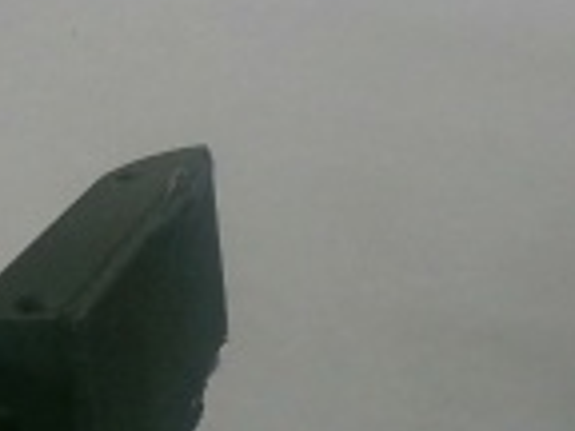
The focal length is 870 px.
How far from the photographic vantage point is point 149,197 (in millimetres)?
93

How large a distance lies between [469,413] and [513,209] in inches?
1.51

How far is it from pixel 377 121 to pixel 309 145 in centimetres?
1.4

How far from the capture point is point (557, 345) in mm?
137

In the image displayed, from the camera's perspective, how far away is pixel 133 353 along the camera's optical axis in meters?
0.081

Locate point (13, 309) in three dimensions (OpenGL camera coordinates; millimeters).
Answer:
(-21, -7, -74)

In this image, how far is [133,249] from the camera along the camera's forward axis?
0.083 metres

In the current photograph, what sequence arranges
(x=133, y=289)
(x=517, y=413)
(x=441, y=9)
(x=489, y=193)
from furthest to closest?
(x=441, y=9)
(x=489, y=193)
(x=517, y=413)
(x=133, y=289)

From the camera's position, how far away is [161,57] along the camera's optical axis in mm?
189

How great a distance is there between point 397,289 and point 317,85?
0.049 m

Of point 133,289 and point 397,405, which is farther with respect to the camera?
point 397,405

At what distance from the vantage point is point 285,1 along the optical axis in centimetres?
19.0

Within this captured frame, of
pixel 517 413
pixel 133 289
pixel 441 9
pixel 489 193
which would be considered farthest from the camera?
pixel 441 9

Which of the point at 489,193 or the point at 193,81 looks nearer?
the point at 489,193

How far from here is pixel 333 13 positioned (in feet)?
0.607

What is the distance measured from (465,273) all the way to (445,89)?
0.133 ft

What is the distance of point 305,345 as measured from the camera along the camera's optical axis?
0.148 meters

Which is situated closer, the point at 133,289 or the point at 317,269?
the point at 133,289

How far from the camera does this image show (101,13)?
0.200 metres

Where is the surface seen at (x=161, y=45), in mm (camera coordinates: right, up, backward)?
(-25, 36, -191)

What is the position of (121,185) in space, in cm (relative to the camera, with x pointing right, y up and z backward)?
(-1.7, 0.3, -9.7)

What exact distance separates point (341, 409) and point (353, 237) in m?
0.031
